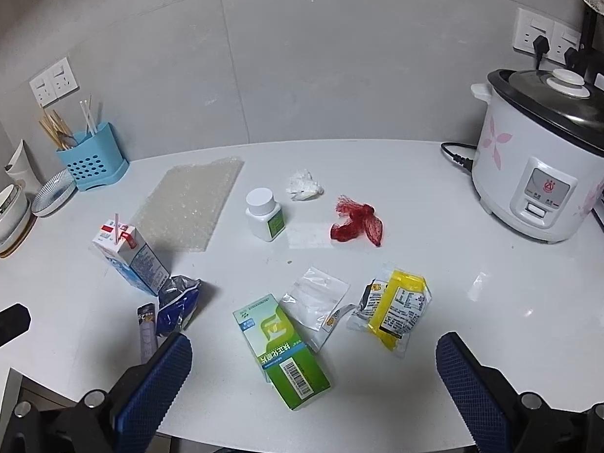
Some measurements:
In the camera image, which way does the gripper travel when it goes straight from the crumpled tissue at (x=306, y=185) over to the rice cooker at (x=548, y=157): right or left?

right

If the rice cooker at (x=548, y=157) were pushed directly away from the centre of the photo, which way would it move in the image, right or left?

right

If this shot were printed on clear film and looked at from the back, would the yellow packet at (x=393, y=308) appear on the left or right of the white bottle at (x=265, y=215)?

left

